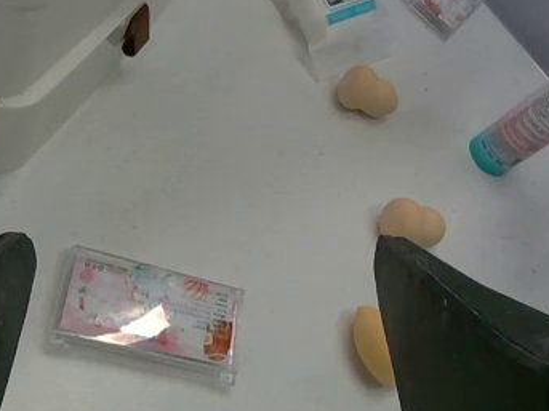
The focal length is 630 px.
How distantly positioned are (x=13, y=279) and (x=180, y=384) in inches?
10.45

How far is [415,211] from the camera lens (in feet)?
1.622

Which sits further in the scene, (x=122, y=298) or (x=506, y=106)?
(x=506, y=106)

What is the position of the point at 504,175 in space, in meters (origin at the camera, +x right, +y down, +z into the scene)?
(0.220, -0.030, 0.620)

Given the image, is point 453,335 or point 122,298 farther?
point 122,298

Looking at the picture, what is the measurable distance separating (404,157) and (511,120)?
3.99 inches

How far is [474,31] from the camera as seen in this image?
0.717 meters

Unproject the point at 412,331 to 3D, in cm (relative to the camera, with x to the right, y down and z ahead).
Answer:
(2.6, 2.4, 12.4)

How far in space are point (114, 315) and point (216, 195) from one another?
0.413ft

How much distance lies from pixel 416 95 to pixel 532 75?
192mm

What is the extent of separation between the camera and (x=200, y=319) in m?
0.395

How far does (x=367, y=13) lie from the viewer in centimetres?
57.9

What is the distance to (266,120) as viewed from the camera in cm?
51.4

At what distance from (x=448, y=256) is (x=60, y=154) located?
0.323 meters

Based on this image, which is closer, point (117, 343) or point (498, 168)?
point (117, 343)

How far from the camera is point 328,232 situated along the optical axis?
1.609 ft

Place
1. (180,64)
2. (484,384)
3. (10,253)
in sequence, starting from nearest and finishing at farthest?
(484,384)
(10,253)
(180,64)

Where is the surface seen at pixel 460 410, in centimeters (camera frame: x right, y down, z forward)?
(2.8, 3.1, 10.0)

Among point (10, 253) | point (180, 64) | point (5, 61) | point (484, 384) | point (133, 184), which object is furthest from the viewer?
point (180, 64)

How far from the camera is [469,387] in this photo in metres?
0.095

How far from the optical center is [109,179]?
42.4 centimetres

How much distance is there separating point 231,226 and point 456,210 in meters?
0.223

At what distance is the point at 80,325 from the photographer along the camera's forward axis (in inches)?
14.12
